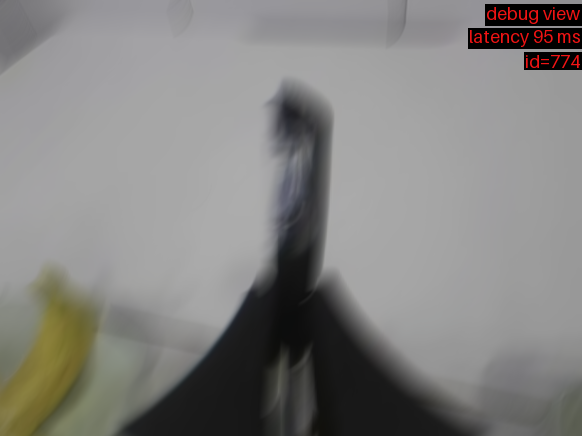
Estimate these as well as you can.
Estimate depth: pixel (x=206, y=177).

Approximately 55.2 centimeters.

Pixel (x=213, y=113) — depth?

Approximately 65.1 centimeters.

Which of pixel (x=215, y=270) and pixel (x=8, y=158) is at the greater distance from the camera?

Pixel (x=8, y=158).

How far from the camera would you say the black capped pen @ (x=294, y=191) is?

Approximately 10.5 centimeters.

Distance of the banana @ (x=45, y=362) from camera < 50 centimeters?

Yes.

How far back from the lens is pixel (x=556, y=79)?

Approximately 61.2 centimeters.

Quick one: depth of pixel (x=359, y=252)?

Approximately 44.7 centimeters.

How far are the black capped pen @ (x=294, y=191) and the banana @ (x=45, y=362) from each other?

Approximately 33.1 centimeters.

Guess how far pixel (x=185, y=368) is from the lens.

Approximately 38.2 centimeters.

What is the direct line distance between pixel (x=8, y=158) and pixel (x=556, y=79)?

Approximately 76.1 centimeters.

